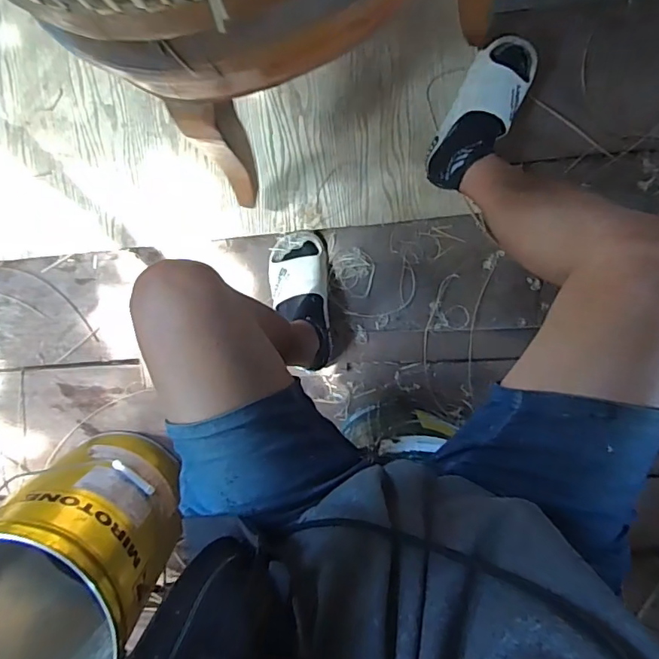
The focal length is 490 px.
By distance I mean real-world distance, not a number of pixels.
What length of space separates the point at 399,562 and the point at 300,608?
7.4cm

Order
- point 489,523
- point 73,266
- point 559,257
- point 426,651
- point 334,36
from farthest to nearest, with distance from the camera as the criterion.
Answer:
point 73,266, point 559,257, point 334,36, point 489,523, point 426,651

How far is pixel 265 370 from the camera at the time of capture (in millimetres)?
478

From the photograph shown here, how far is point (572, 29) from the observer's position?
786mm

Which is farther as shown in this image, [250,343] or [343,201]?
[343,201]

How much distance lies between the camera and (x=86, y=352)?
37.68 inches

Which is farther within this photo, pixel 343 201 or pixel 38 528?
pixel 343 201

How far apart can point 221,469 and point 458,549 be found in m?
0.221

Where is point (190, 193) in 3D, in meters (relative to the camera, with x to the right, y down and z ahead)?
(-0.258, -0.253, 0.882)

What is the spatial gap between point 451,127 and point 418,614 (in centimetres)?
70.5

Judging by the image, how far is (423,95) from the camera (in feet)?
2.687

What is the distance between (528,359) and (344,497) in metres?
0.240

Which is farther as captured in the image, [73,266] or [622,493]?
[73,266]

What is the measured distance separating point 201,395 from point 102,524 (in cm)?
41.6

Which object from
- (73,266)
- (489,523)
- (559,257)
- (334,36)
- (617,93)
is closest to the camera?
(489,523)

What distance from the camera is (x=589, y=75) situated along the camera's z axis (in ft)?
2.609

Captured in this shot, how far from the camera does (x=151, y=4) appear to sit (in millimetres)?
317

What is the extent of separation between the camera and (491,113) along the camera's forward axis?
0.742 metres

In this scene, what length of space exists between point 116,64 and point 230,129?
0.613 ft

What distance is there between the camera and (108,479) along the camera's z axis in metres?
0.808

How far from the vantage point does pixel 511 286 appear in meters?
0.871

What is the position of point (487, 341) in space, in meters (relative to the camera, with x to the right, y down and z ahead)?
(0.284, 0.019, 0.893)

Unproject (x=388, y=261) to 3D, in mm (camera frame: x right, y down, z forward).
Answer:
(106, -125, 887)
